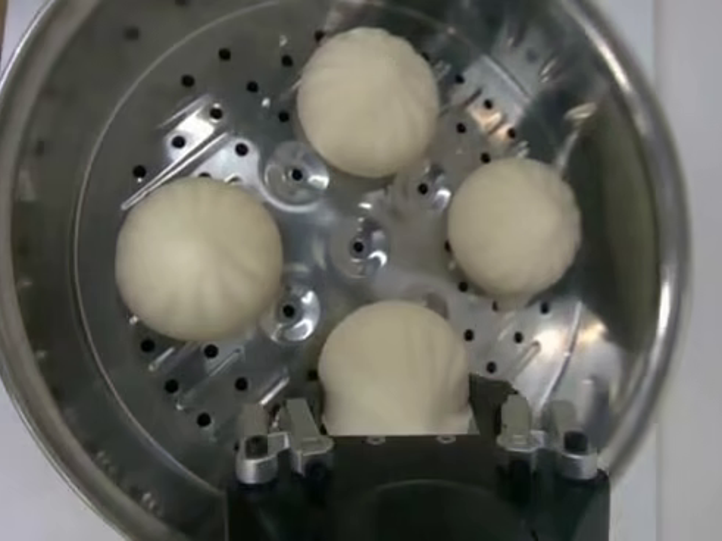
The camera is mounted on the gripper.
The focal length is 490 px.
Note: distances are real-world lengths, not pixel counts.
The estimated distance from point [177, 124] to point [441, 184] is 14.5 centimetres.
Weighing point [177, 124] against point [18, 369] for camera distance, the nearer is point [18, 369].
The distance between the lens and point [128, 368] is 23.8 centimetres.
